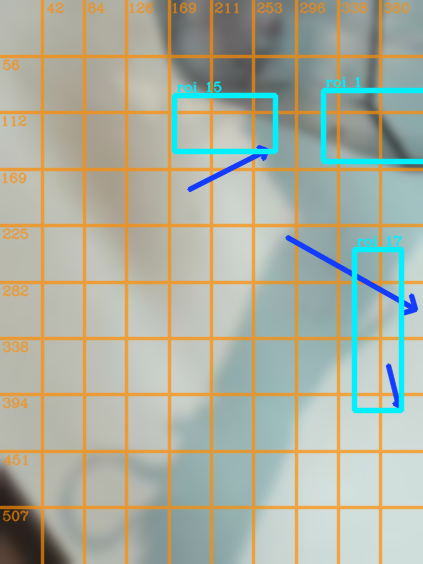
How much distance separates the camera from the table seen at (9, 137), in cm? 31.8 centimeters
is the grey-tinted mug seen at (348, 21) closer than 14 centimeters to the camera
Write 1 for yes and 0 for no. 0
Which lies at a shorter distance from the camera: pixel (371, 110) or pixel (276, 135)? Pixel (371, 110)
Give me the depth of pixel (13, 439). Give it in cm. 35.7 centimeters
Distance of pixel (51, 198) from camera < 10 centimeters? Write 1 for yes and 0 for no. 0
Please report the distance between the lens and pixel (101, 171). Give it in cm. 34.8 centimeters
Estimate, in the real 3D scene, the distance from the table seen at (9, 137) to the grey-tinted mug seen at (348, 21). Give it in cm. 11.8 centimeters
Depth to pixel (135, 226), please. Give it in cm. 36.6 centimeters
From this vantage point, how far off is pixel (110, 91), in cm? 34.0 centimeters
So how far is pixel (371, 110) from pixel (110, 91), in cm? 10.3 centimeters
